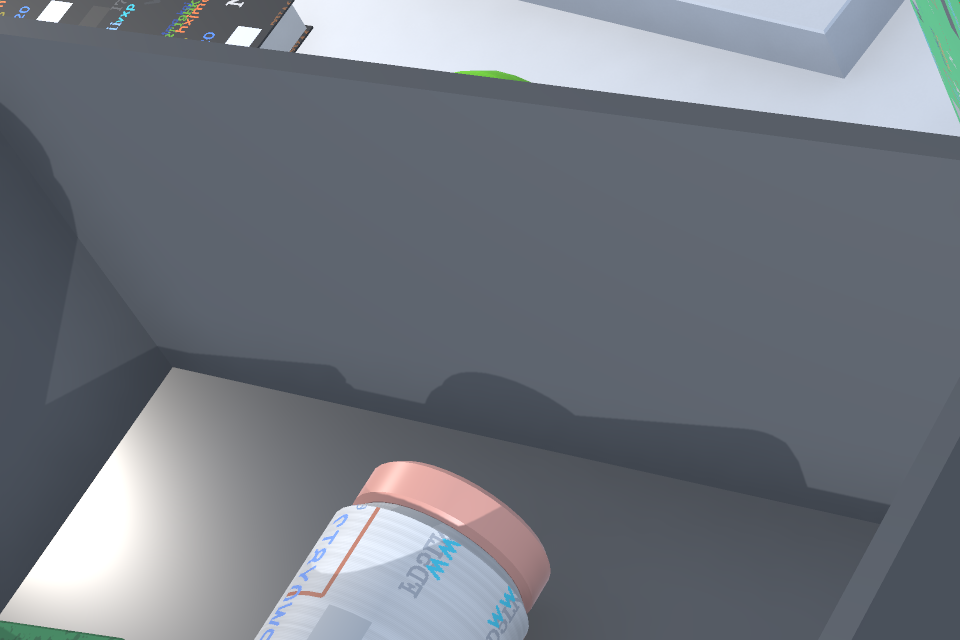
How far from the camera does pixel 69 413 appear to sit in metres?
0.955

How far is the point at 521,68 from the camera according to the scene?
40.44 inches

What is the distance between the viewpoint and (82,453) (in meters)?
0.963

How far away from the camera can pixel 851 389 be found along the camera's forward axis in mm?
771

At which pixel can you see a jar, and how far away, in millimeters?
(416, 565), 799 millimeters

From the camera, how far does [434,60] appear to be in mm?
1050

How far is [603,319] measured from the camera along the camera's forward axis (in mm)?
810

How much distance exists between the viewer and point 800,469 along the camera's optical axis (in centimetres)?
82.1

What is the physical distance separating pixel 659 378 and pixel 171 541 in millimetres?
197

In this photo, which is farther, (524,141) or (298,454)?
(298,454)

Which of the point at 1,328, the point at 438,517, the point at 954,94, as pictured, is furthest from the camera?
the point at 1,328

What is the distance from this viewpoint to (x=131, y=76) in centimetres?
83.8

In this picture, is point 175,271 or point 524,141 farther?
point 175,271

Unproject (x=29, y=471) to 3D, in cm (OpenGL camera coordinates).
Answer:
(-14.8, -5.0, -94.5)

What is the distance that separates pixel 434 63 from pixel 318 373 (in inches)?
6.42

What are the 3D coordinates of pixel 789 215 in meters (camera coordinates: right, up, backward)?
(0.077, 0.026, -0.719)

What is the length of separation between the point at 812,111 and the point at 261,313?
19.4cm

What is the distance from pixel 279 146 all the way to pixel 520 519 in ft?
0.416
